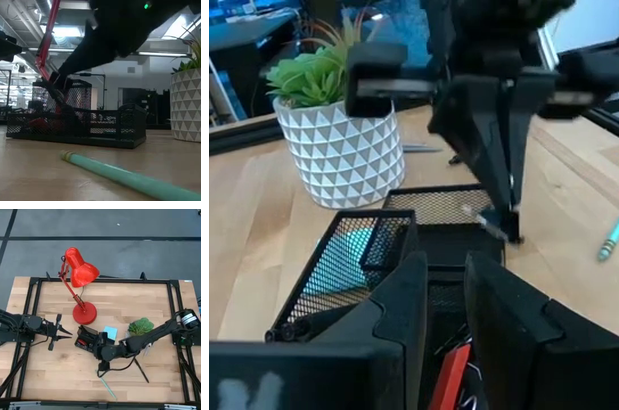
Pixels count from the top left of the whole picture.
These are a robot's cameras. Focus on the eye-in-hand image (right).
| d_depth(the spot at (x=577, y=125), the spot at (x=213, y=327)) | 0.21m |
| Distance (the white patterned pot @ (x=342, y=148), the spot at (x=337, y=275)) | 0.19m |
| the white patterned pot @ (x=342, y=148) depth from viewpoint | 0.39m |
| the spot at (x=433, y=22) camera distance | 0.26m |
